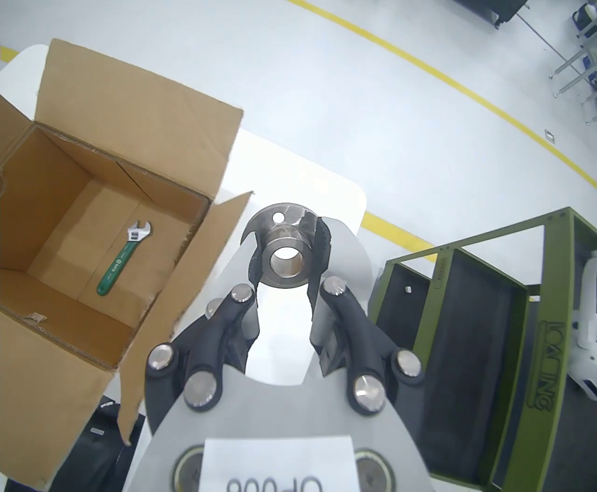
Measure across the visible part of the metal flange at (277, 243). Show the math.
Real size ~ 5.0 cm
Edge pixels: (272, 286), (282, 203)
Size in pixels = sqrt((282 - 272)**2 + (286 - 203)**2) = 84 px
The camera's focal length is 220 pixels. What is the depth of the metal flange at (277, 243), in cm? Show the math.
Depth = focal length * real size / size in pixels = 220 * 5.0 / 84 = 13.1 cm
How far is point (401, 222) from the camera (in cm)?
130.2
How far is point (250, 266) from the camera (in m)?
0.11
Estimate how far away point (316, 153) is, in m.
1.35
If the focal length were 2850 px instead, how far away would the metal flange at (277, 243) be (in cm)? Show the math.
Depth = focal length * real size / size in pixels = 2850 * 5.0 / 84 = 169.6 cm
